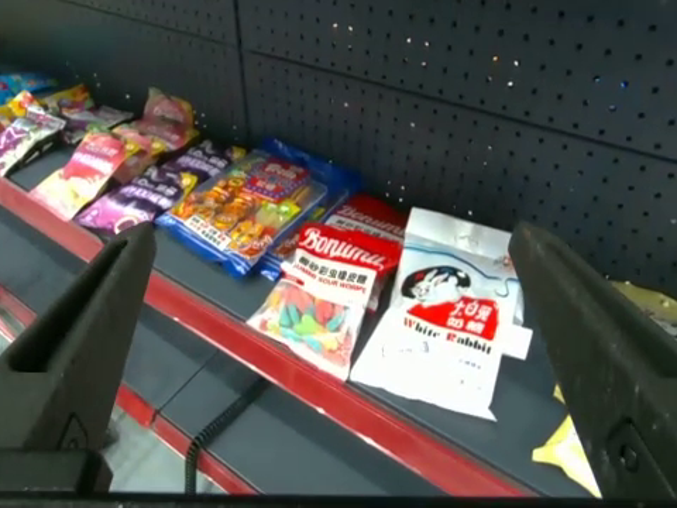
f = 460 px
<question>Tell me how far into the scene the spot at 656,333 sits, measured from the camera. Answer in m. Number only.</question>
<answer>0.090</answer>
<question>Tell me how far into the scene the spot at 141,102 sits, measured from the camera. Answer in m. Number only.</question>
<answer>0.870</answer>
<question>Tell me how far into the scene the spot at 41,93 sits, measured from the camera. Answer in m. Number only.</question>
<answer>0.922</answer>
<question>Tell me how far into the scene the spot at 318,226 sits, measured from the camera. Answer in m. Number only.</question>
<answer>0.578</answer>
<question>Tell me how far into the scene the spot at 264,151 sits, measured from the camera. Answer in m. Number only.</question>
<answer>0.711</answer>
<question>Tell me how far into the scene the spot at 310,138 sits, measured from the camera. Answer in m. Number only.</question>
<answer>0.702</answer>
